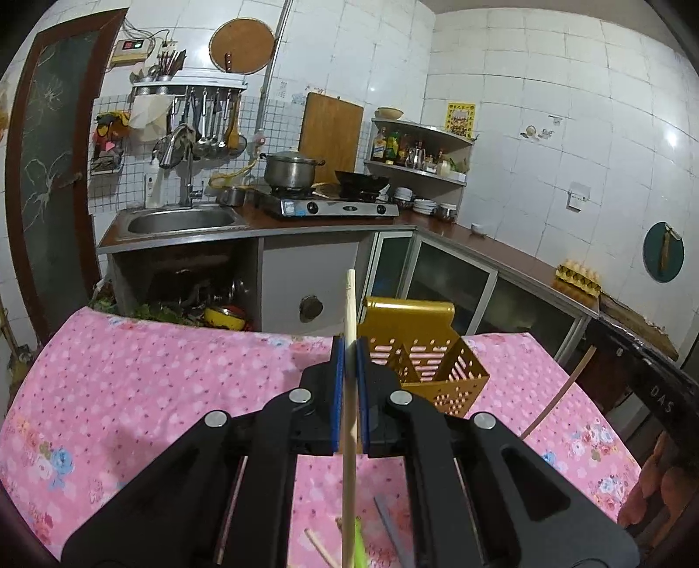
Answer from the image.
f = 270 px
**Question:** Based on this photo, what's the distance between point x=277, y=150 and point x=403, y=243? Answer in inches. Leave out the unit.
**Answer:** 35.7

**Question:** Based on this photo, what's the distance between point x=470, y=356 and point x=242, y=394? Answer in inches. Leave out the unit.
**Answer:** 11.3

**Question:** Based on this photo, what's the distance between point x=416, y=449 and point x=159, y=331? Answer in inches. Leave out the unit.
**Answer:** 17.9

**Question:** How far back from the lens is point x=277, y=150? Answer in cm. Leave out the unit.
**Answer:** 140.3

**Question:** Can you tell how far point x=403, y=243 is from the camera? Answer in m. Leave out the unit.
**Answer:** 1.503

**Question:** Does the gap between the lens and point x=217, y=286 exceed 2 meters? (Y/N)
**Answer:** N

